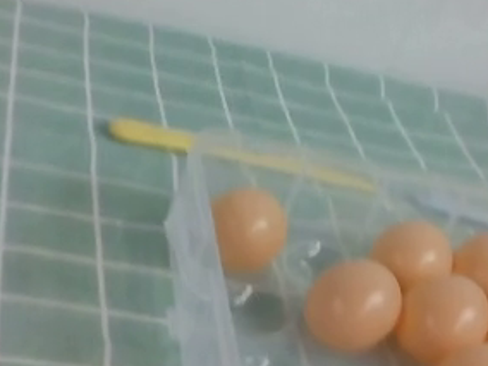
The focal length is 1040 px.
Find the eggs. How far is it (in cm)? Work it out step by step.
Position in the image: (353, 305)
Endpoints: (305, 305), (401, 305)
Size in the image = 401 − 305 = 96 px
Physical size ≈ 4.6 cm
Distance = focal length × physical size ÷ size in the image = 1040 × 4.6 ÷ 96 = 49.8 cm
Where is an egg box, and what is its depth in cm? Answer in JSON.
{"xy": [207, 322], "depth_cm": 40.9}
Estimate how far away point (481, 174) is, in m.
0.755
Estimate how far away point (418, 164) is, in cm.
74.7
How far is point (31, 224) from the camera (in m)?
0.543
